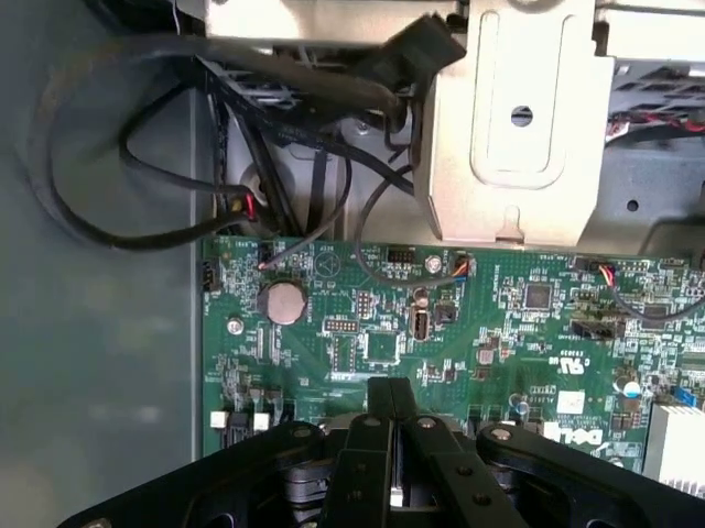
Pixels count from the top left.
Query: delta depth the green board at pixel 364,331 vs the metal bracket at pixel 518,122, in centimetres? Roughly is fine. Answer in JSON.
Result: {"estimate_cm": 9}
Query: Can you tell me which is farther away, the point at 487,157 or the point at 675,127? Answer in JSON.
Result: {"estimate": "point at 675,127"}
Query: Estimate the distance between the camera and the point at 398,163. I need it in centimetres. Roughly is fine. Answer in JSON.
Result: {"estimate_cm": 21}
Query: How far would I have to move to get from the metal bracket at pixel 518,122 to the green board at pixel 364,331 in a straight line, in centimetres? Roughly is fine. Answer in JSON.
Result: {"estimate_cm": 12}
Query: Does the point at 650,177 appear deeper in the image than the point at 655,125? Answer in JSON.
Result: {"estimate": true}
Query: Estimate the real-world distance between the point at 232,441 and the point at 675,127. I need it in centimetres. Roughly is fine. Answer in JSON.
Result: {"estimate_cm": 24}
